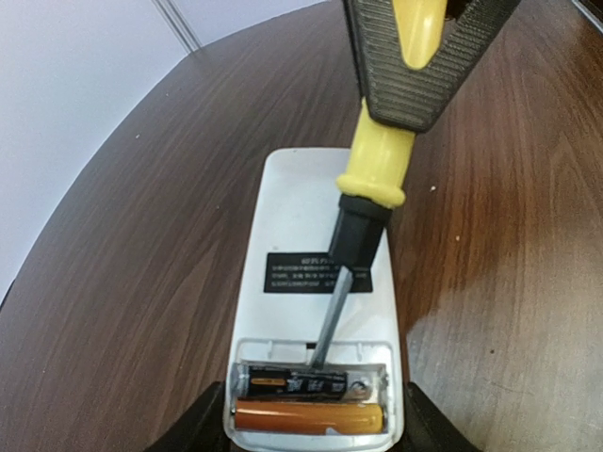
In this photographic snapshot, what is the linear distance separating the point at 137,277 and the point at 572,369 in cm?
24.2

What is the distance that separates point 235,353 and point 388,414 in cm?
5.0

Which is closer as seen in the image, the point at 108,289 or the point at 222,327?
the point at 222,327

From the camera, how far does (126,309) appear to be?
18.3cm

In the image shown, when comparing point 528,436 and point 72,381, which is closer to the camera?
point 528,436

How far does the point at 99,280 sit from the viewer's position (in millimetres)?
218

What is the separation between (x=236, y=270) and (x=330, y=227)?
0.065m

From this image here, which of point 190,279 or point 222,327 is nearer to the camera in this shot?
point 222,327

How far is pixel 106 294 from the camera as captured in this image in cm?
20.3

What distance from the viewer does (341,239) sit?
0.081 metres

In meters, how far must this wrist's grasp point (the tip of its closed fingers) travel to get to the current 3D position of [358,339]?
0.025

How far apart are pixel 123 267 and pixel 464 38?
0.800 feet

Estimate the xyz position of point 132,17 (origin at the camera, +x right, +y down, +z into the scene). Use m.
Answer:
(-0.379, -0.468, 0.497)

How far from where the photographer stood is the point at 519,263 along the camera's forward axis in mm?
104

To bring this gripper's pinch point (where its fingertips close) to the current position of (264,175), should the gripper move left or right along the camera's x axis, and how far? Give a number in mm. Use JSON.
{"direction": "left", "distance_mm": 22}

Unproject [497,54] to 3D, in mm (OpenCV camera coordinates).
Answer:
(142, -136, 182)

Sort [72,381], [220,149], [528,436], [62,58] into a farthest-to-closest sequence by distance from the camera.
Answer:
[62,58] > [220,149] > [72,381] > [528,436]

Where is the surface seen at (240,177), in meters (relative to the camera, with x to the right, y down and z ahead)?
(-0.047, -0.040, 0.210)

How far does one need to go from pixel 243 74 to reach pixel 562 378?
397 millimetres

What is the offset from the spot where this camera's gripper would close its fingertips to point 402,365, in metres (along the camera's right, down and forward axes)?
(0.032, -0.007, 0.010)

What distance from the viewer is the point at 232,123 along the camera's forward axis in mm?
268

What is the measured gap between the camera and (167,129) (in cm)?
34.4

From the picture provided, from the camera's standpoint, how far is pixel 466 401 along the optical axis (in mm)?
87

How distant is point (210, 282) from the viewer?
165mm

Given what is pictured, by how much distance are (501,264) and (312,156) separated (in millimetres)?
97

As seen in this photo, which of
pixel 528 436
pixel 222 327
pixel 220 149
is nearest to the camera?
pixel 528 436

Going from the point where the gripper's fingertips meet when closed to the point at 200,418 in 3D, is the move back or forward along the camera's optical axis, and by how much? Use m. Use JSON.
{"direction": "back", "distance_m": 0.022}
